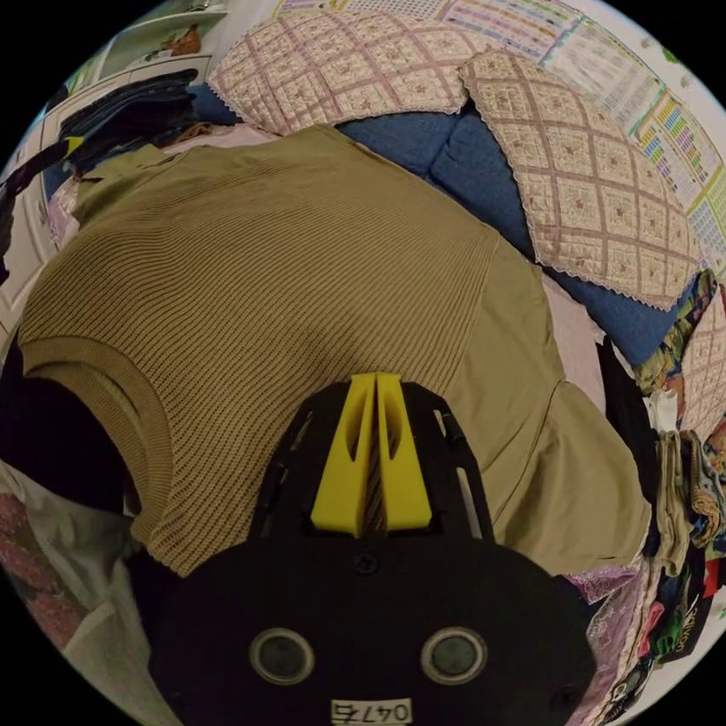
Question: how far past pixel (458, 337) is pixel (550, 269), depth-wise
(in cm)
Answer: 28.9

Question: Which one is more distant from the lens: pixel (516, 218) or pixel (489, 317)?
Answer: pixel (516, 218)

Question: distance camera pixel (193, 305)
(in cm)
Answer: 20.8

Question: What is the direct line distance between pixel (489, 317) and pixel (503, 249)? (in cm)
Answer: 32.2

Question: Give the depth of pixel (503, 249) relative to the camera. (in cm)
Answer: 50.0

Question: How far back from the lens is pixel (339, 262)? (in cm)
Answer: 28.7

Question: Give the 3D distance separating pixel (458, 337) and pixel (550, 269). (in cm)
Answer: 59.0

